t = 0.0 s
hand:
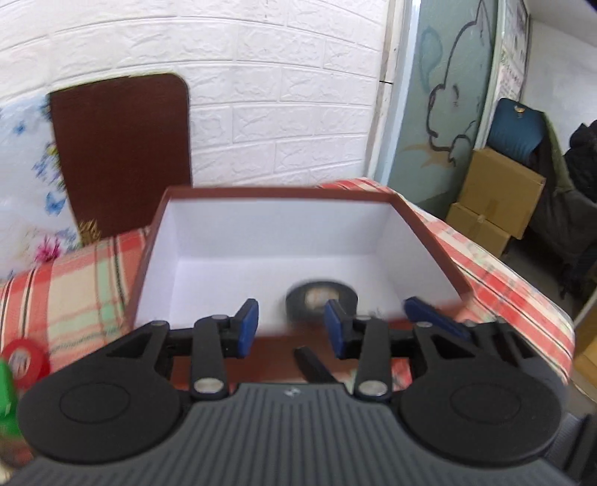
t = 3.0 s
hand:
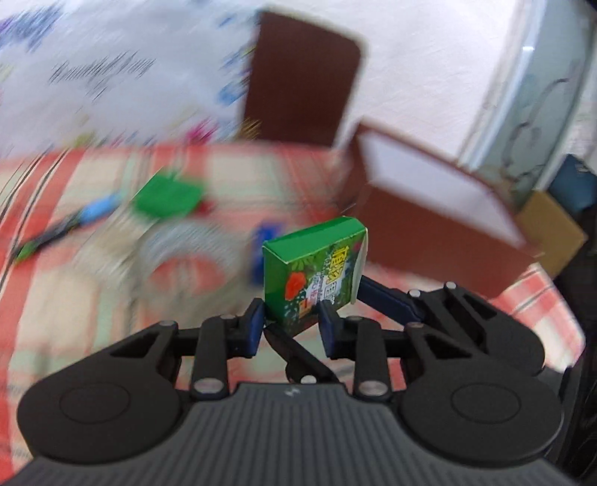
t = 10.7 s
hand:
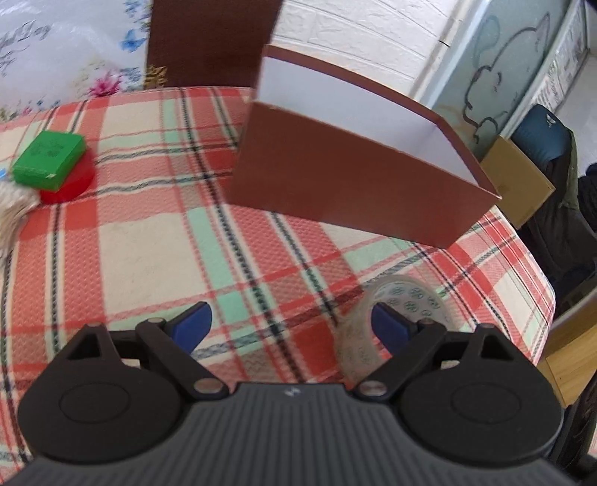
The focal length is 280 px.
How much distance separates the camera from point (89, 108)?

approximately 272mm

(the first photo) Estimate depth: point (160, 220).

approximately 248mm

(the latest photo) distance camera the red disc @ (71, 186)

approximately 187mm

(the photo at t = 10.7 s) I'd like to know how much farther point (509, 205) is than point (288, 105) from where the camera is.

approximately 667mm

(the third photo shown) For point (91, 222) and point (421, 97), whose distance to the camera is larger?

point (421, 97)

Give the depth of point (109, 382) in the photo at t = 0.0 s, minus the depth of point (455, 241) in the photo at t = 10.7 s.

-253mm

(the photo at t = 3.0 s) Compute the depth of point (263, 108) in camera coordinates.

approximately 436mm

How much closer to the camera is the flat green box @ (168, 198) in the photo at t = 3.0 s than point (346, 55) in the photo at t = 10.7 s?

248mm

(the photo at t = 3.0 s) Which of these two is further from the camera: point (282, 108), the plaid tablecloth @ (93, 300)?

point (282, 108)

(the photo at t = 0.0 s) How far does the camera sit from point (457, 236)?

approximately 468mm

